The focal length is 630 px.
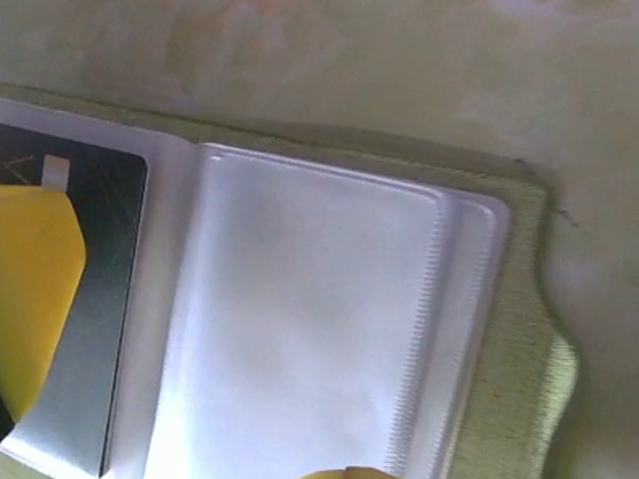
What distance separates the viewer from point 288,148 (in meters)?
0.15

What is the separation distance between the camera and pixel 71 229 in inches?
4.59

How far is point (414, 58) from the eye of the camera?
134mm

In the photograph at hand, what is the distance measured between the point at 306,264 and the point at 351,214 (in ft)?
0.05

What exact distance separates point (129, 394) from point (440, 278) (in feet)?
0.28

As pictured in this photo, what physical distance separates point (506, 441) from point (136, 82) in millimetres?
129

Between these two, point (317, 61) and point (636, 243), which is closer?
point (636, 243)

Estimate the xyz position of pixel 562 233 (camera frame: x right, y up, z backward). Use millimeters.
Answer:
(48, 1, -122)

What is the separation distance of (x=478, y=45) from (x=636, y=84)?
1.23 inches

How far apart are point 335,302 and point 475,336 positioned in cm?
3.0

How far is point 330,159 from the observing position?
142mm

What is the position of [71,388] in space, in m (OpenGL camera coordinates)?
(-0.065, -0.039, -0.165)

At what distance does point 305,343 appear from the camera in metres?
0.14

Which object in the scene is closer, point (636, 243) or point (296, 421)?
point (636, 243)

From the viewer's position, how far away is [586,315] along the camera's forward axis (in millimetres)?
120

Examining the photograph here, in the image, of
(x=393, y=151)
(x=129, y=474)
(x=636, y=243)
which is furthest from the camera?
(x=129, y=474)

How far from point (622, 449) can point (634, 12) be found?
0.08 m

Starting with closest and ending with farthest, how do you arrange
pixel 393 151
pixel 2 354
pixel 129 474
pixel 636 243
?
pixel 2 354
pixel 636 243
pixel 393 151
pixel 129 474

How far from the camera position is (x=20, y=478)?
7.91 inches

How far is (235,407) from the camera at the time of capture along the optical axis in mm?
147

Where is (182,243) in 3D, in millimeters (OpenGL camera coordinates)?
(-33, -1, -152)

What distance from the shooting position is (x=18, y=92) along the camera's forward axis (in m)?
0.19

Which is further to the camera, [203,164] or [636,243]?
[203,164]
